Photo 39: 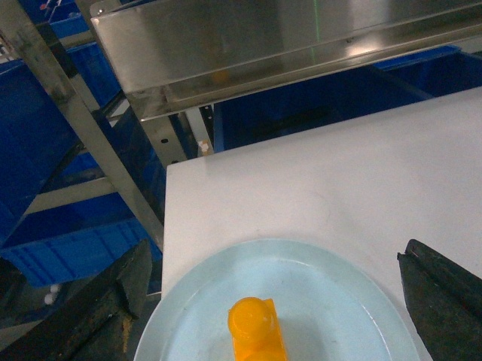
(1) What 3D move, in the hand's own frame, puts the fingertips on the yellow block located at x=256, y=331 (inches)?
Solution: 0.1 inches to the left, 3.2 inches down, 1.1 inches forward.
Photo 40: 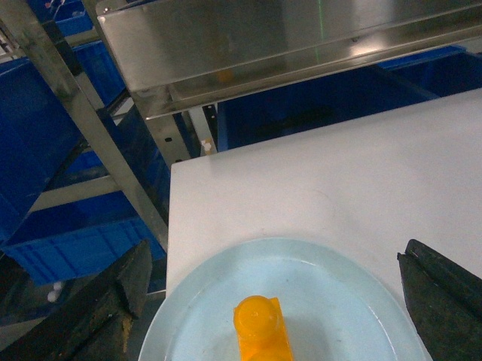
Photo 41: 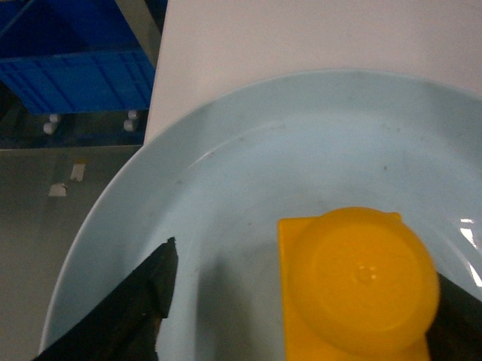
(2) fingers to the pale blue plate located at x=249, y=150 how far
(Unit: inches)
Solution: 1.8 inches.
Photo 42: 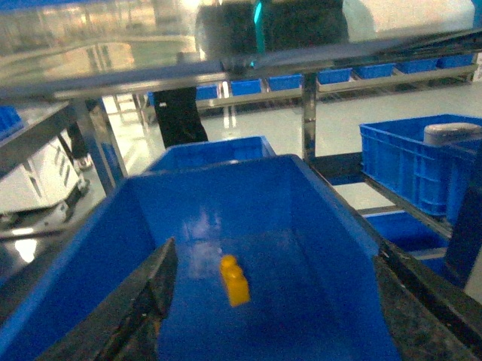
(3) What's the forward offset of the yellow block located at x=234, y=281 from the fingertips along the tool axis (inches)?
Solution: 9.9 inches.
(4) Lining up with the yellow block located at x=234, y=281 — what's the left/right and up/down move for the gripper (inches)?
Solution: 1.0 inches to the left, 11.4 inches down.
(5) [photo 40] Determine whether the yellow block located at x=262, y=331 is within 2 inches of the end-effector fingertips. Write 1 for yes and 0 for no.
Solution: 0
